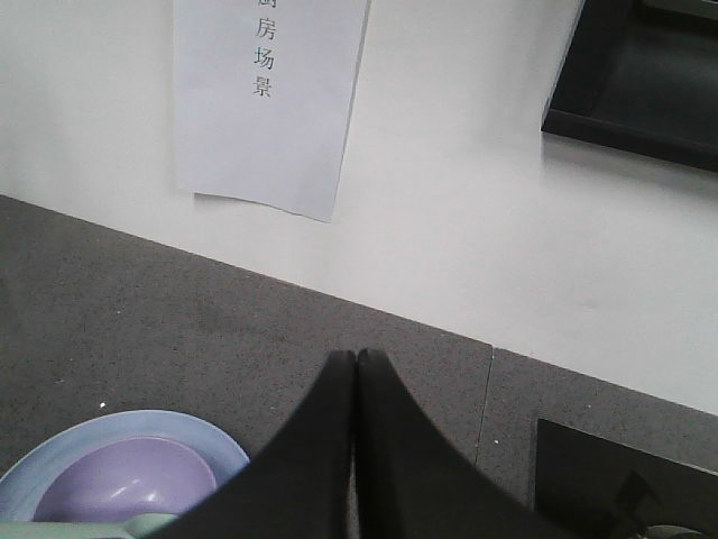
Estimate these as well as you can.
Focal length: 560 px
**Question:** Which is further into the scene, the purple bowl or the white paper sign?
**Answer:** the white paper sign

